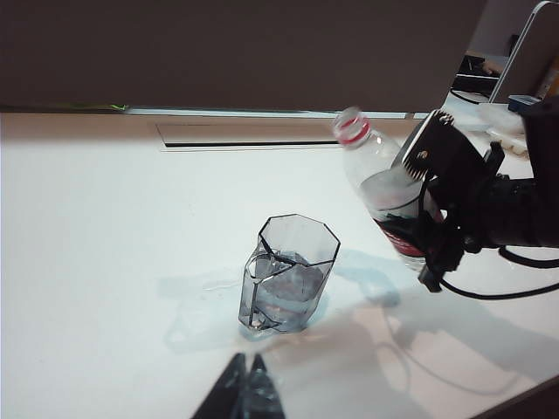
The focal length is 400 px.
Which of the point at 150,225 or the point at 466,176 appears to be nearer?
the point at 466,176

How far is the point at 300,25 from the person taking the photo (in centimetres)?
78.2

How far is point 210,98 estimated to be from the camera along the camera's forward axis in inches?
31.48

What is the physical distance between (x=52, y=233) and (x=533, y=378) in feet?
1.841

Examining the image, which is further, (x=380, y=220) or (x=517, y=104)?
(x=517, y=104)

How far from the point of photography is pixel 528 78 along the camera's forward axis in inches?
46.10

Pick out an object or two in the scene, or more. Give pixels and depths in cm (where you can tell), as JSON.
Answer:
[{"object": "bottle", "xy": [375, 170], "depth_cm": 36.1}, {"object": "mug", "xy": [288, 275], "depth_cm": 35.4}, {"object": "black cable", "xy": [515, 295]}]

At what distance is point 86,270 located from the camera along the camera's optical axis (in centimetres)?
42.8

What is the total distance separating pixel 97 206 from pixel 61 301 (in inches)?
6.38

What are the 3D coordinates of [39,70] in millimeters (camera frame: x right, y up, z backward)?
(-403, 229, -649)

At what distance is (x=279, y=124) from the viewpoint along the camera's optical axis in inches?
34.58

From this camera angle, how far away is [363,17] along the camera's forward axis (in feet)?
2.714

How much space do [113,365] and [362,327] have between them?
0.253m

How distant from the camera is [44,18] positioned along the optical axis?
609 millimetres

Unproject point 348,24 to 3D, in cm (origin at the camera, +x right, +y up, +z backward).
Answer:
(12.8, 38.6, -82.3)

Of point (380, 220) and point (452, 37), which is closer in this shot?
point (380, 220)

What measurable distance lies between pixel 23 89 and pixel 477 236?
0.712m

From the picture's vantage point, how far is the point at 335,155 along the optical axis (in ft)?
2.631
